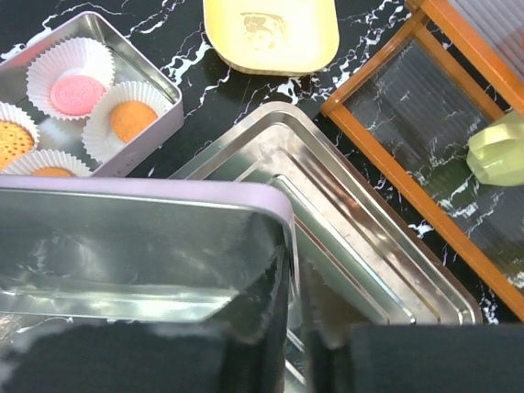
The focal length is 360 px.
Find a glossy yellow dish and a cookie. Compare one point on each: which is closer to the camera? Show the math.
Glossy yellow dish: pixel (263, 33), depth ≈ 40.7 cm
Cookie: pixel (76, 94), depth ≈ 32.8 cm
Depths: 32.8 < 40.7
Closer to the camera: cookie
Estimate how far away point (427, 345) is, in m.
0.034
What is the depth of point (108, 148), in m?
0.327
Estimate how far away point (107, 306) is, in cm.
19.2
